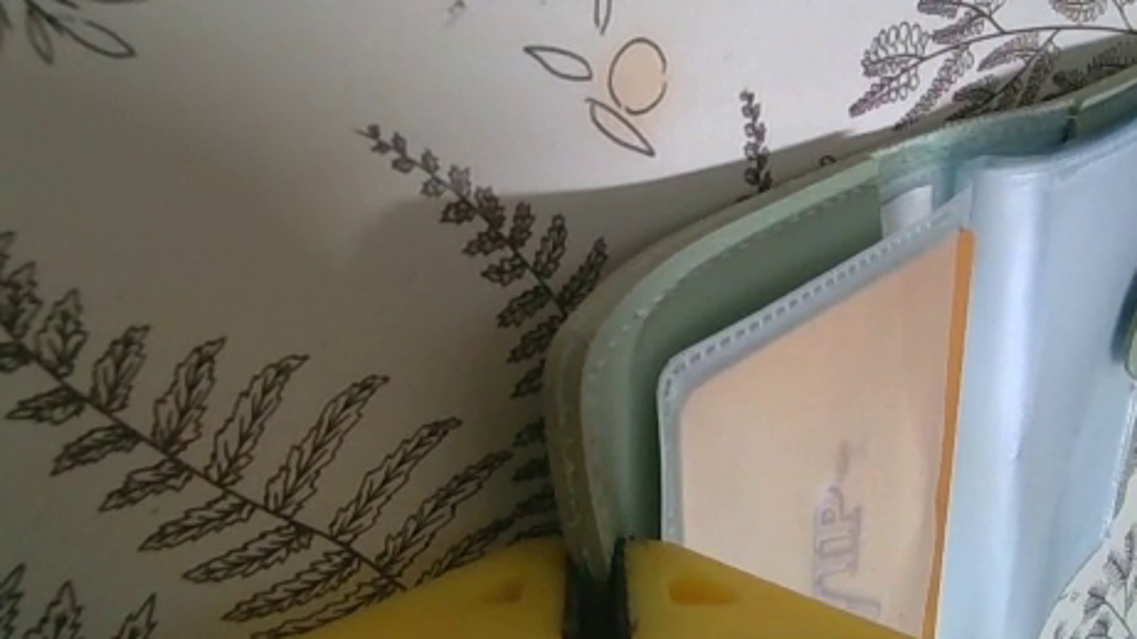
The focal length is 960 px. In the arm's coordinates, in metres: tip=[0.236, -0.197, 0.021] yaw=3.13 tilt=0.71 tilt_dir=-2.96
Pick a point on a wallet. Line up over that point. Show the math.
Wallet: pixel (857, 391)
Spot straight below the gripper: (540, 542)
Error right in the image ≈ 0.042 m
Error up in the image ≈ 0.006 m
Image right, in the arm's axes = (cos(yaw), sin(yaw)) = (cos(3.13), sin(3.13)) = (-1.000, 0.012)
Image up, in the arm's axes = (-sin(yaw), cos(yaw)) = (-0.012, -1.000)
Move = error right · image right + error up · image up = 0.042 · (-1.000, 0.012) + 0.006 · (-0.012, -1.000) = (-0.042, -0.005) m
Target = tip + move = (0.236, -0.197) + (-0.042, -0.005) = (0.194, -0.202) m
Distance to move = √((-0.042)² + (-0.005)²) = 0.042 m
Lined up already (within 0.02 m)? 0.042 ≥ 0.02, so no
